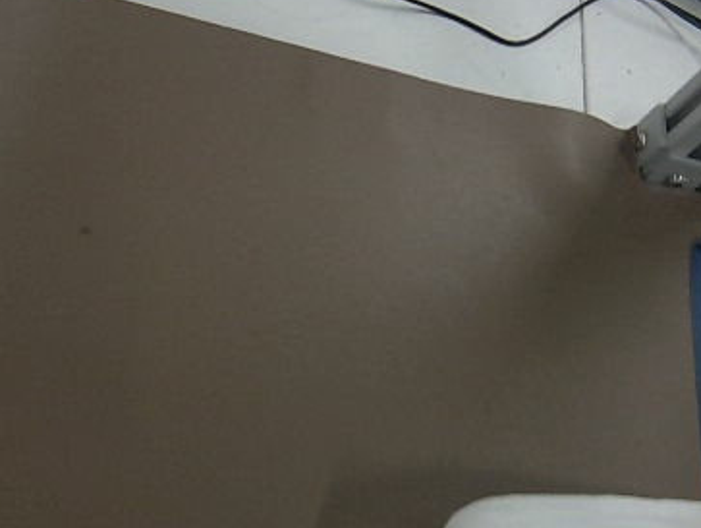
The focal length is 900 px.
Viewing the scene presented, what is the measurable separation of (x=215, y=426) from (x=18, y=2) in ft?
0.693

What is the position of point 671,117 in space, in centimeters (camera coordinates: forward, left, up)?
(47.5, -17.0, 7.8)

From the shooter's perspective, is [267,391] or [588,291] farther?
[588,291]

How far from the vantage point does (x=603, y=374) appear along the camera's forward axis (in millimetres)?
437

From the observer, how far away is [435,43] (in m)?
0.605

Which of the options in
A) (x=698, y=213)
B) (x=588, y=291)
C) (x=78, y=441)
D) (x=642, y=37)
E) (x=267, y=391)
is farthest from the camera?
(x=642, y=37)

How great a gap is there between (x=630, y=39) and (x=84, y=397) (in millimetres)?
493

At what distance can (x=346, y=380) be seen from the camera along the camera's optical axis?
1.289ft

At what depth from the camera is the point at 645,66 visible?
662mm

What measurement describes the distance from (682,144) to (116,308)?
0.985 feet

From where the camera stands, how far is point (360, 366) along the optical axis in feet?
1.303

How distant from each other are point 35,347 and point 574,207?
274 mm

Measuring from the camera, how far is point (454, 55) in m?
0.606

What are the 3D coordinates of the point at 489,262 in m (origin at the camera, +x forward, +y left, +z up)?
(0.440, -0.068, 0.001)

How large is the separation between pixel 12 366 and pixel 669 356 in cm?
31.1

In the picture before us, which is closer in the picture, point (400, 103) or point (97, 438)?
point (97, 438)

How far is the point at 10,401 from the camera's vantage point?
346 millimetres

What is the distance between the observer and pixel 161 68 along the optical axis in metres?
0.422

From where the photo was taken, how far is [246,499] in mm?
360

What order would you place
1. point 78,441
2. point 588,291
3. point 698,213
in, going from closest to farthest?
point 78,441, point 588,291, point 698,213

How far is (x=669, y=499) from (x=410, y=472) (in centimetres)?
13.2

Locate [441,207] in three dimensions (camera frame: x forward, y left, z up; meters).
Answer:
(0.443, -0.045, 0.028)

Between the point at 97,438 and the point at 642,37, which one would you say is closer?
the point at 97,438
